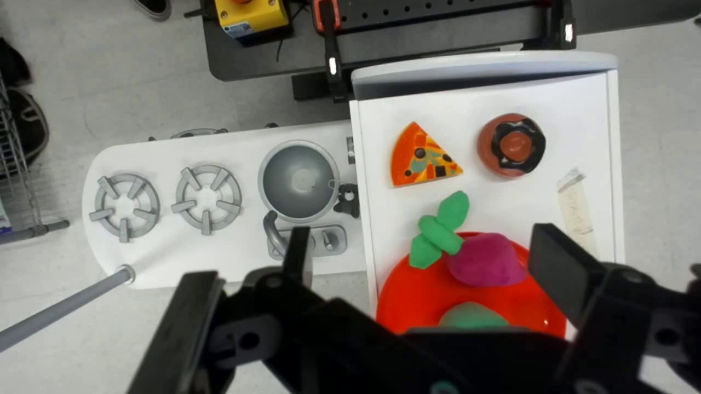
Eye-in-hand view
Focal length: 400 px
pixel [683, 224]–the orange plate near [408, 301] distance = 124.2cm.
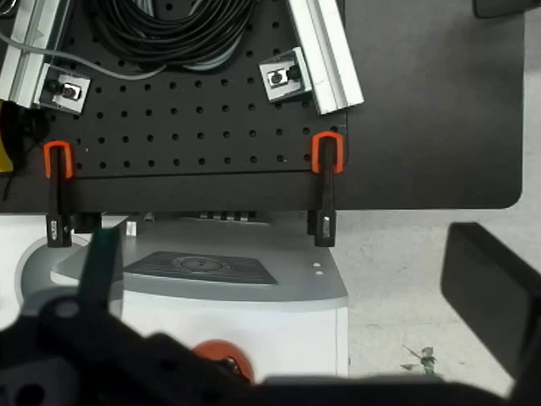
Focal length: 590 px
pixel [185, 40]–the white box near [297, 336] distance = 28.1cm.
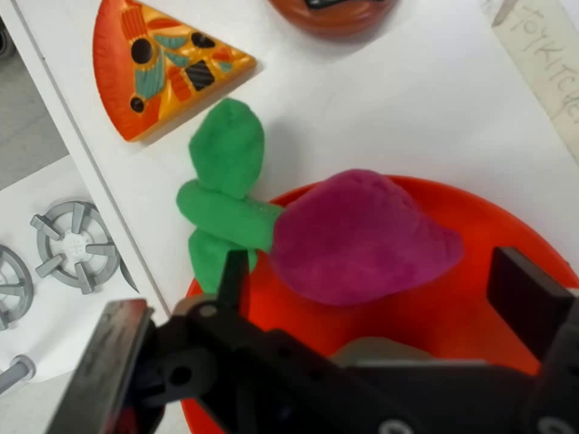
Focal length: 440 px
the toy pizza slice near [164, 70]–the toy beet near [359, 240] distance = 11.2cm.
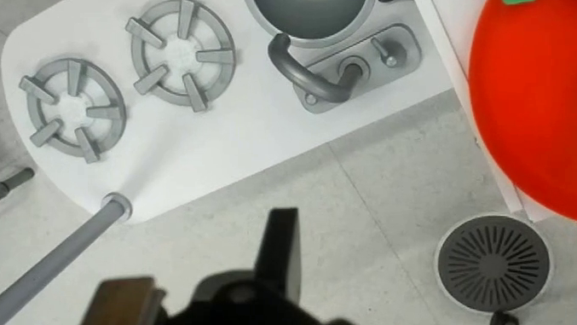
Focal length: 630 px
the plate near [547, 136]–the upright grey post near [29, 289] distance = 56.9cm.
